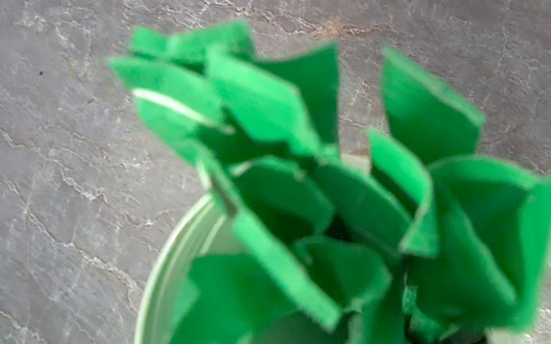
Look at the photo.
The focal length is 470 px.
Which sits closer to the camera, point (x=17, y=185) or point (x=164, y=216), in this frame? point (x=164, y=216)
How far is point (x=43, y=233) from me, looking through this camera? 41.0 cm
is point (x=486, y=68) further away than 16 cm from cam
(Y/N) Y
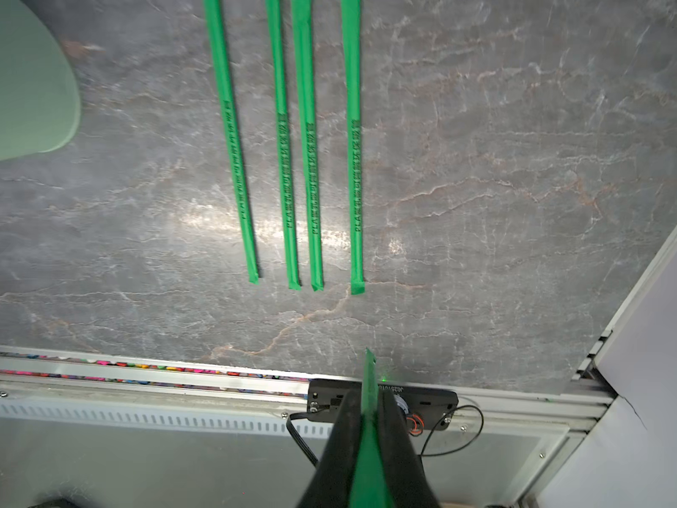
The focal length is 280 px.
Which sits closer to the camera, point (x=48, y=338) or point (x=323, y=38), in this frame? point (x=323, y=38)
How far is point (x=157, y=337) from me, looking through this camera? 34.6 cm
is point (x=54, y=129) further away than 10 cm from cam
(Y/N) Y
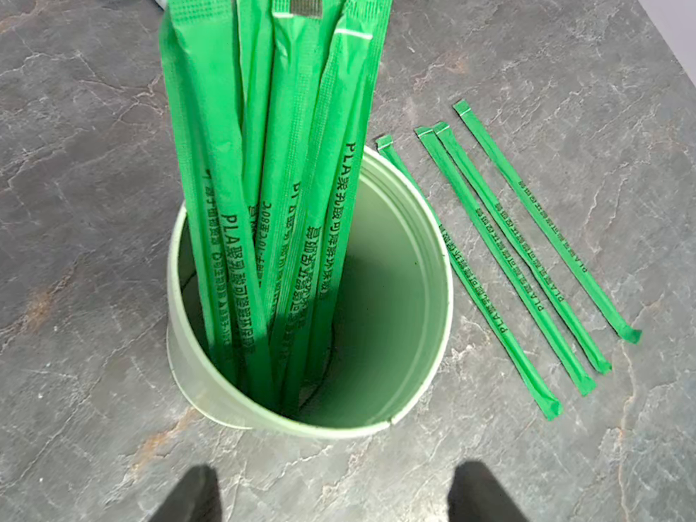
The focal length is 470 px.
Which sits closer to the camera, point (x=36, y=153) or point (x=403, y=88), in this frame? point (x=36, y=153)
How far is point (x=314, y=25) from me, looking through this camera? 12.7 cm
is point (x=40, y=18) further away than 20 cm from cam
(Y/N) Y
